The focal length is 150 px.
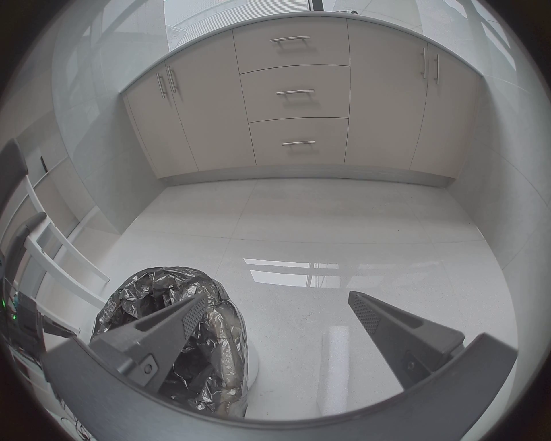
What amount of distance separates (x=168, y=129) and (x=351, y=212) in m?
1.053

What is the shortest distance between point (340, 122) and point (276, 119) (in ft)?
0.918

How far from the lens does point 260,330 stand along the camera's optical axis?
0.320 meters

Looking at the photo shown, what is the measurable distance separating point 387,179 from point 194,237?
1.053m

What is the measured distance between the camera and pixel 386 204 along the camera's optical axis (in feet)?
1.954

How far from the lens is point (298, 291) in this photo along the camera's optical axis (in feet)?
1.269

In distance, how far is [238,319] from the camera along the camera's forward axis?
158 millimetres

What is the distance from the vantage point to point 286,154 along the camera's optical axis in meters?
0.693

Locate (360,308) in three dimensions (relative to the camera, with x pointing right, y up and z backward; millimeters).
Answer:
(52, -54, -75)

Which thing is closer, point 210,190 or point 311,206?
point 311,206

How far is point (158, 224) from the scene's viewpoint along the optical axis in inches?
26.72

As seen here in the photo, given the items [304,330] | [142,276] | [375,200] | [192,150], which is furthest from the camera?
[192,150]

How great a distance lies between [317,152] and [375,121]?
0.303 meters

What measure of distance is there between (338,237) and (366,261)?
0.426 feet

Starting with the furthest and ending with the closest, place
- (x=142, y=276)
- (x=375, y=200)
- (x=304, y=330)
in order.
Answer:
(x=375, y=200), (x=304, y=330), (x=142, y=276)

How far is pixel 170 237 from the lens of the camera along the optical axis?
0.600m

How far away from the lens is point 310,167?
0.771 metres

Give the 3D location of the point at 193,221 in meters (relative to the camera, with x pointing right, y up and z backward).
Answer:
(-0.394, -0.003, -0.660)

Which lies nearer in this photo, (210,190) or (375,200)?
(375,200)

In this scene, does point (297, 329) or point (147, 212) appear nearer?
point (297, 329)

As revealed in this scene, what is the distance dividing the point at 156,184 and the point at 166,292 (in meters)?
1.110

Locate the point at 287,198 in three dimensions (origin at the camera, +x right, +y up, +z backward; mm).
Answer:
(57, 108, -702)

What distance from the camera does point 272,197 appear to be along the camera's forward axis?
72.4 cm
